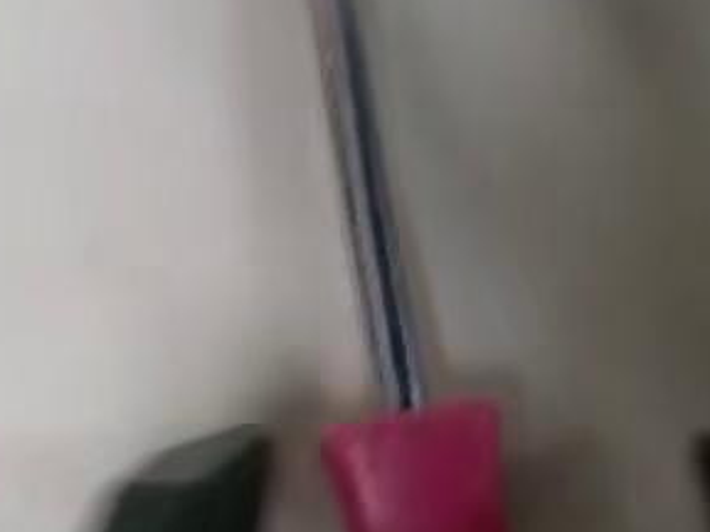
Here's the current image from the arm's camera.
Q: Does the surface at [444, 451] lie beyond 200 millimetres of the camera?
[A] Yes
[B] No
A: B
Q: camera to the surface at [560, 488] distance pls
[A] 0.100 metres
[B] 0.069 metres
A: A
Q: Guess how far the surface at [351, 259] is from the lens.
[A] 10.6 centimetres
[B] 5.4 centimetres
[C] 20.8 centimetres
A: A
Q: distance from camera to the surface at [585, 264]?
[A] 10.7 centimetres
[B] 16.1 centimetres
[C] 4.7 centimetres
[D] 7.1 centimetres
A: A
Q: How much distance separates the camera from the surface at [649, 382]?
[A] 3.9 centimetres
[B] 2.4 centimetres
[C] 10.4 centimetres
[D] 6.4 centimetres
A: C
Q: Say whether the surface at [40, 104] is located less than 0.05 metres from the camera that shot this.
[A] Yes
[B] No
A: B
